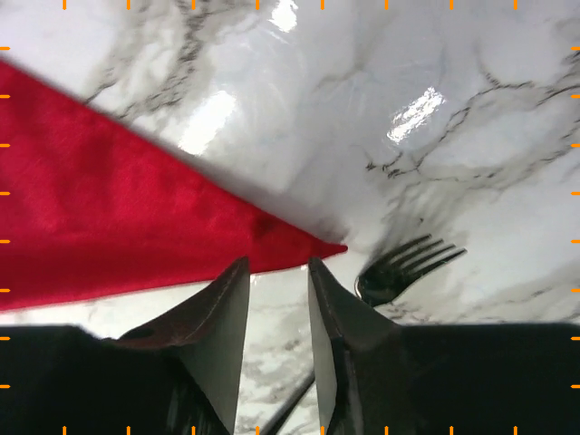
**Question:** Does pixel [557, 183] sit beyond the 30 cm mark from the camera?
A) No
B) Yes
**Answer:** A

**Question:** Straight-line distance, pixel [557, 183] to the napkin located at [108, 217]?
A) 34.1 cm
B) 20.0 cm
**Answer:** B

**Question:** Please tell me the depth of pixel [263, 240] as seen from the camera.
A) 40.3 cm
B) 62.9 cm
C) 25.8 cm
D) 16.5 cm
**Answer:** D

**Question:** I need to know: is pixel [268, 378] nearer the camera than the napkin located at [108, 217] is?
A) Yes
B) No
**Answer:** B

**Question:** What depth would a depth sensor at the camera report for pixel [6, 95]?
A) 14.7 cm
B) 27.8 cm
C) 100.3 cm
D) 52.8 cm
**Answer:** A

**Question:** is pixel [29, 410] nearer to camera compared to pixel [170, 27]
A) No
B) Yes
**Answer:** B

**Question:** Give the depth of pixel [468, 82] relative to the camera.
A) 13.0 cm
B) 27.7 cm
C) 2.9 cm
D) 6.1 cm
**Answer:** A

